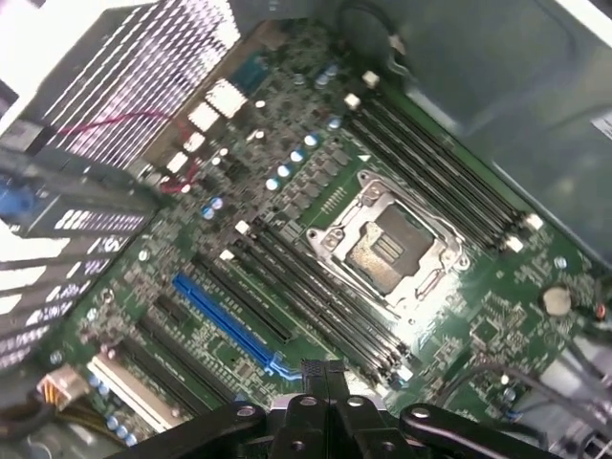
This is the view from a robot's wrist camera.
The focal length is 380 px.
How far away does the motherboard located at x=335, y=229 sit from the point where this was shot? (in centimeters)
I'd estimate 26.9 centimeters.
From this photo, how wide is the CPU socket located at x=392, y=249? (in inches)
3.3 inches
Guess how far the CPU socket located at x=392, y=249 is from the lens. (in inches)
I'd say 10.6 inches.
